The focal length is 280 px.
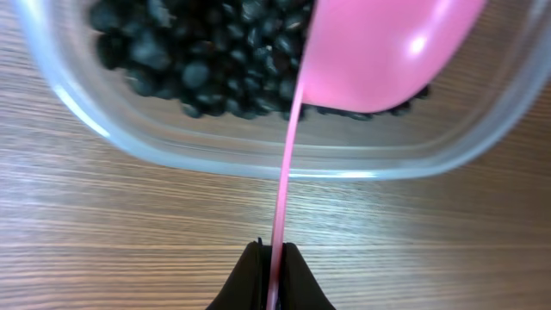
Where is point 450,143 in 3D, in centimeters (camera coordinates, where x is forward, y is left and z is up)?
(20.1, -12.9, 0.8)

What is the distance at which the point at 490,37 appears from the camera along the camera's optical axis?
0.555 feet

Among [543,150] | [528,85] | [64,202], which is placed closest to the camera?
[64,202]

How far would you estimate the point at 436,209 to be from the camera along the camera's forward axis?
231 millimetres

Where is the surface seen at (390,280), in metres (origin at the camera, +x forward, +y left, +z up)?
(0.263, -0.112, -0.119)

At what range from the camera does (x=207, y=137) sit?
16.2cm

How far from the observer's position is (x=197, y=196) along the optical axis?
17.9cm

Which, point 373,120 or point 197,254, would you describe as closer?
point 373,120

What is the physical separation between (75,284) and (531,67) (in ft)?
1.128

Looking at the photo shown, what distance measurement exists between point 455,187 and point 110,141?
0.249 meters

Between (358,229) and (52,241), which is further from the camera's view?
(358,229)

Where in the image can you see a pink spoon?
[378,52]

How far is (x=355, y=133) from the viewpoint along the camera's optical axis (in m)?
0.181

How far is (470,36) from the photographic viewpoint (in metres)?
0.166

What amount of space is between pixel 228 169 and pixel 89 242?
10.2cm

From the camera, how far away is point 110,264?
190 mm

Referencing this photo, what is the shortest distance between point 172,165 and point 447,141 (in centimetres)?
18.9

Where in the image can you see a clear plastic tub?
(257,155)

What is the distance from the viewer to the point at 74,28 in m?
0.125

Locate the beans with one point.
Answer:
(198, 52)
